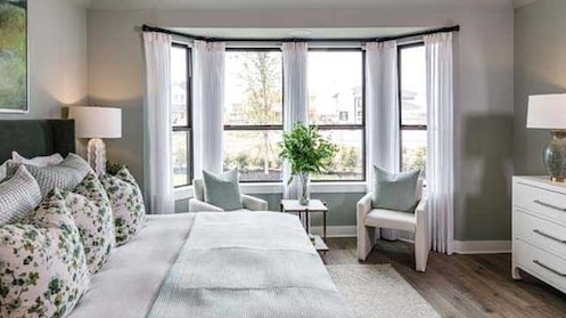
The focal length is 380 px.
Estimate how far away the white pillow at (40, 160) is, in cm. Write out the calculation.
Edge pixels: (11, 157), (63, 160)
True span ≈ 35.8 cm
Apparent span = √((63 − 11)² + (160 − 157)²) = 52 px
Depth = focal length × true span / apparent span = 380 × 35.8 / 52 = 261.6 cm
